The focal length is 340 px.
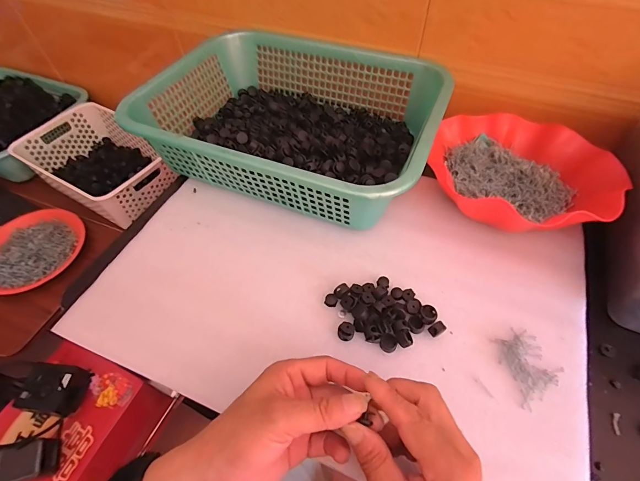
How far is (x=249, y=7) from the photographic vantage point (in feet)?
1.924

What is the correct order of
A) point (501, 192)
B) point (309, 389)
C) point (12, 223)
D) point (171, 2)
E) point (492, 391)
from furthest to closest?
point (12, 223)
point (171, 2)
point (501, 192)
point (492, 391)
point (309, 389)

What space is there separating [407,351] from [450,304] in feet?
0.238

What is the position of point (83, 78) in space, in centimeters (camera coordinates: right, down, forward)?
(-65.0, -44.4, 94.2)

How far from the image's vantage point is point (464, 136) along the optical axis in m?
0.497

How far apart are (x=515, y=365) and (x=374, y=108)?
1.383 ft

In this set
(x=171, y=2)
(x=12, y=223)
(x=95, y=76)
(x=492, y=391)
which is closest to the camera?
(x=492, y=391)

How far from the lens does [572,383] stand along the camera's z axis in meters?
0.319

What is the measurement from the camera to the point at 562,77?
1.523 ft

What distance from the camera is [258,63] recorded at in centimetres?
59.9

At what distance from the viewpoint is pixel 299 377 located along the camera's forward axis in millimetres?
277

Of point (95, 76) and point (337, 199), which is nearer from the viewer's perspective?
point (337, 199)

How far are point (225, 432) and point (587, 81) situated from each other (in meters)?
0.585

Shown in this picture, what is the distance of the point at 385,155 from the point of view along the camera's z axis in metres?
0.481

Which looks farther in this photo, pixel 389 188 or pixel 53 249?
pixel 53 249

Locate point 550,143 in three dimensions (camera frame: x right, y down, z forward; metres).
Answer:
(0.320, -0.135, 0.477)

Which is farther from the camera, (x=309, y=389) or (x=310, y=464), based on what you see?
(x=310, y=464)

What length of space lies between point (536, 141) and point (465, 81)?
0.136m

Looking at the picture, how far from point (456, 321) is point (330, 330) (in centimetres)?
13.3

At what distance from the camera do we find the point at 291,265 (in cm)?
41.3

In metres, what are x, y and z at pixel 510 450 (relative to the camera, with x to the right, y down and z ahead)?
(0.164, 0.180, 0.294)

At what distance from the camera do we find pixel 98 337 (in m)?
0.371

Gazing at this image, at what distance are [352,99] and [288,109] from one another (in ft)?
0.360
